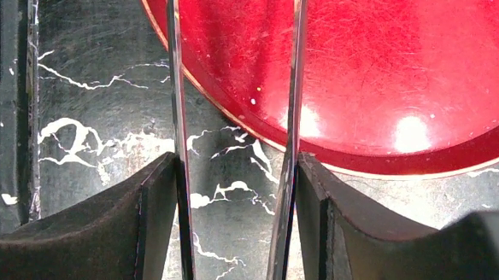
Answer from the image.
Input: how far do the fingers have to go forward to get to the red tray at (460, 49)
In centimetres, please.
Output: 9.1
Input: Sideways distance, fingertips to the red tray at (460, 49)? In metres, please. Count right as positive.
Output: 0.135
